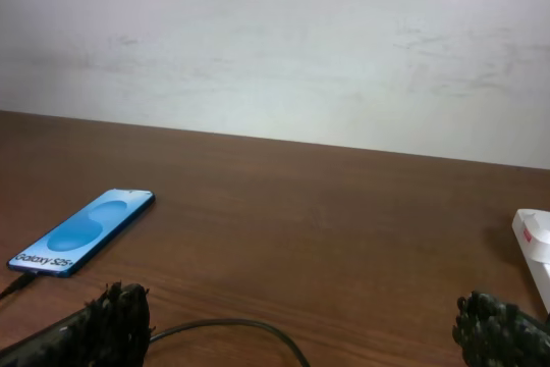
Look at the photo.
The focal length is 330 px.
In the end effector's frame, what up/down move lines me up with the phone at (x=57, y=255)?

The gripper should go 143mm down.

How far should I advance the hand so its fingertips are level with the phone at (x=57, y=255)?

Looks like 209mm.

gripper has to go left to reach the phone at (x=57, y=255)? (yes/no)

Yes

